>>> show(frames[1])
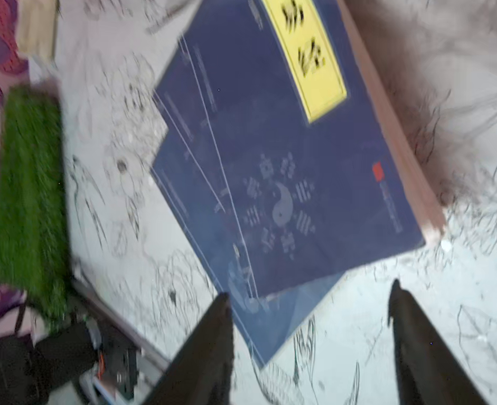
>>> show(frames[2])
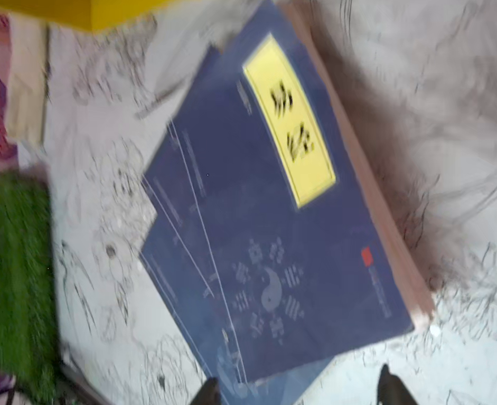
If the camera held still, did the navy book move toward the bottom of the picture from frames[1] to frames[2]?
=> yes
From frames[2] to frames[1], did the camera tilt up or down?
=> down
